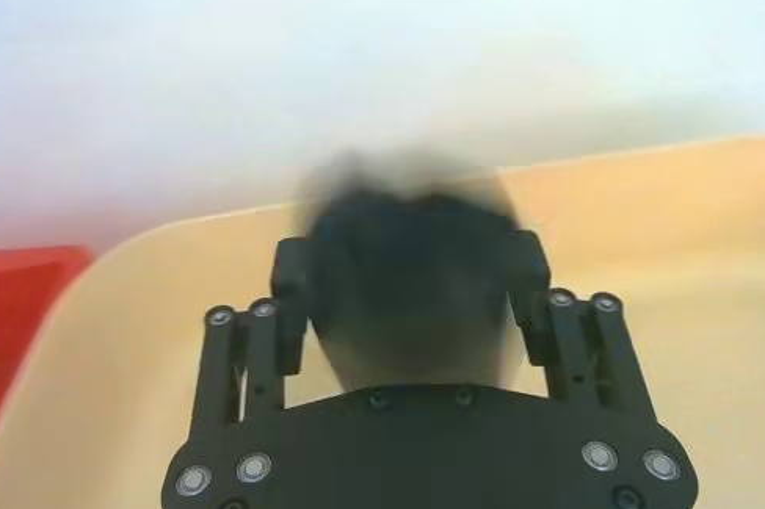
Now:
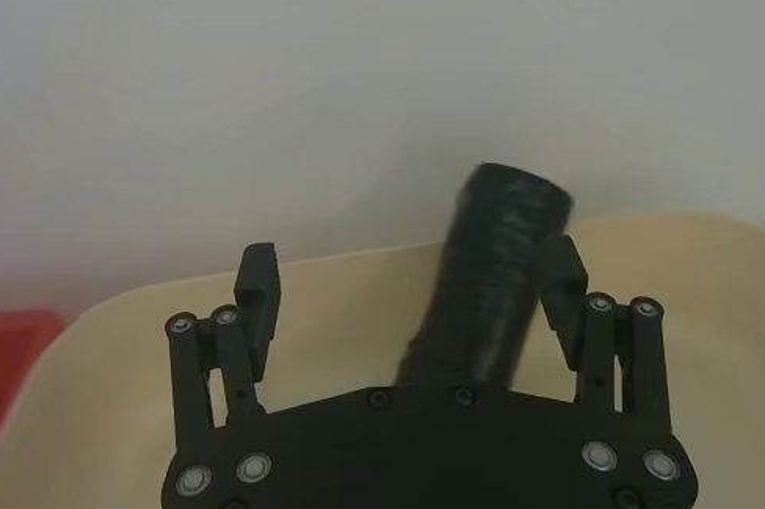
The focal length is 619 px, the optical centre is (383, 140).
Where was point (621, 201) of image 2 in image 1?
[679, 125]
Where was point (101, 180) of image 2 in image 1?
[111, 114]
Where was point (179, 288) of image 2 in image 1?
[199, 227]
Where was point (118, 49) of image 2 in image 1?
out of view
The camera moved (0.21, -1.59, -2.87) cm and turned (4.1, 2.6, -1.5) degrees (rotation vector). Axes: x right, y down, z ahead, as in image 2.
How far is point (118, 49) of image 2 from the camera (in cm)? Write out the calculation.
Match in image 1: out of view, so can't triangulate
Depth ≈ 27.5 cm
